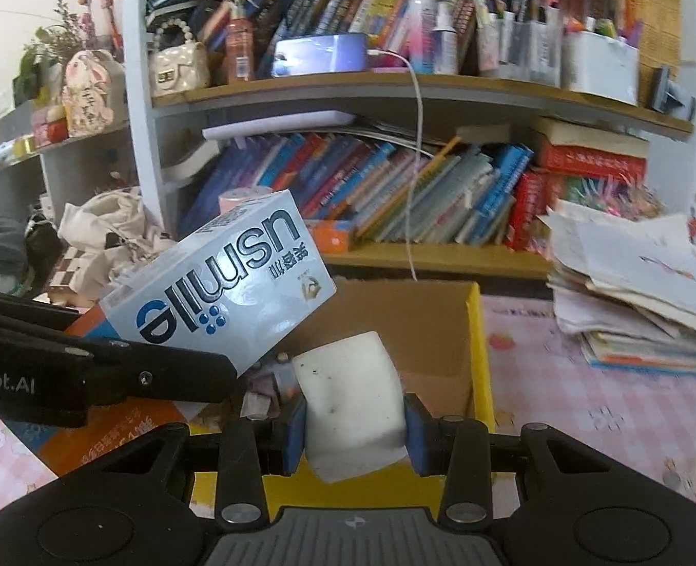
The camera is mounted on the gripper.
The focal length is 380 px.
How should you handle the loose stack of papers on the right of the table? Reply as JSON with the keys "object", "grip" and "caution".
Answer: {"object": "stack of papers", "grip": "support from underneath and hold the edges lightly", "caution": "keep it level and move slowly so the loose sheets don't slide off"}
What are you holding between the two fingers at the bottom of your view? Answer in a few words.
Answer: A soft-looking white block
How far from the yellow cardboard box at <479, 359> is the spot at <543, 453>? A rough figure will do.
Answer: 21 cm.
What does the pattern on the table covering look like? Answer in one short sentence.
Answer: It is a pink and white pattern with small flower-like designs.
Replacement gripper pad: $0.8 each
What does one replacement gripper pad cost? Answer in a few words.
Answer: $0.8 each
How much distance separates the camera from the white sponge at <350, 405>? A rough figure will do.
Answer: 13 cm.
